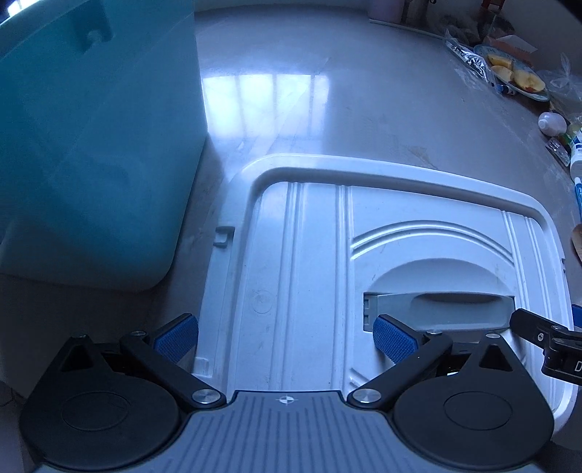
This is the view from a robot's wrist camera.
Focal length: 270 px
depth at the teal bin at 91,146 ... 0.09 m.
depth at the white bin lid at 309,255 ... 0.15 m.
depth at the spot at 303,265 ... 0.15 m.
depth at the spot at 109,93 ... 0.09 m.
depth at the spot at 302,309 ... 0.14 m.
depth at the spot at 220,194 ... 0.21 m.
